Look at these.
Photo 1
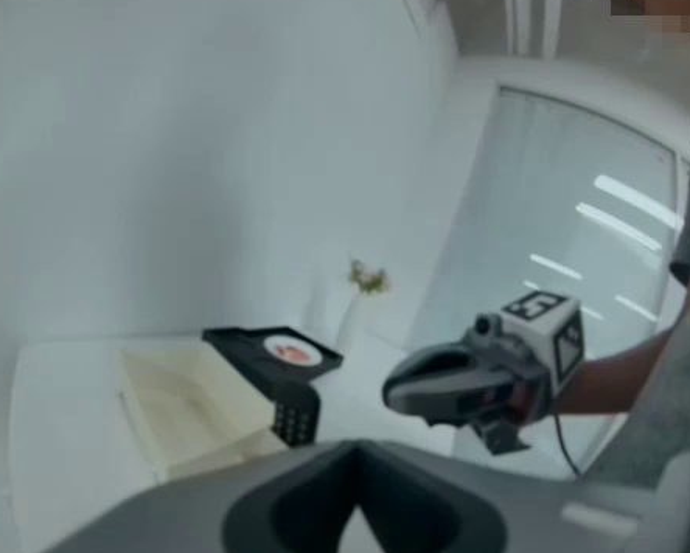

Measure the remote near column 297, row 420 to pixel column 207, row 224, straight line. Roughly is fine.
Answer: Approximately 46 centimeters
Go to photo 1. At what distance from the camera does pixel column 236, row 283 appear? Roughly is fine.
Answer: Approximately 57 centimeters
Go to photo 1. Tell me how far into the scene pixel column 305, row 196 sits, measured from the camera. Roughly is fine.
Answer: Approximately 67 centimeters
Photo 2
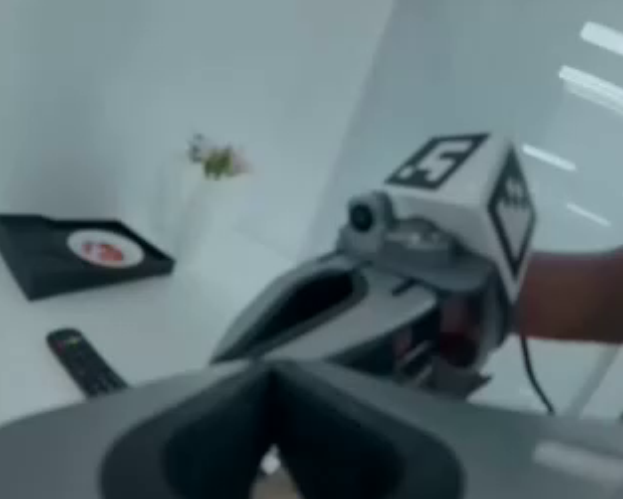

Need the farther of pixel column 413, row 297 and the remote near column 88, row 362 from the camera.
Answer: The remote near column 88, row 362
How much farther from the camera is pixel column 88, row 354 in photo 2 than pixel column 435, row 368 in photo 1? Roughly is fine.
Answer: 7 centimeters
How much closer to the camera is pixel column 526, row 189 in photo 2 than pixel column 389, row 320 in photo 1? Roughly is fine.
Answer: 98 centimeters
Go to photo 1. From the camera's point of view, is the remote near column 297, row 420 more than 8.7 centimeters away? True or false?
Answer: True
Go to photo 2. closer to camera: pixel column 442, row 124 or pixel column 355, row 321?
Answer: Pixel column 355, row 321
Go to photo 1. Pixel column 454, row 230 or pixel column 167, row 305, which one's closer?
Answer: Pixel column 167, row 305
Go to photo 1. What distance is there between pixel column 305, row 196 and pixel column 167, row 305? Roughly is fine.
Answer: Approximately 45 centimeters
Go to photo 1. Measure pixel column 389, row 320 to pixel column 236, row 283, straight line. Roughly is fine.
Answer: Approximately 77 centimeters
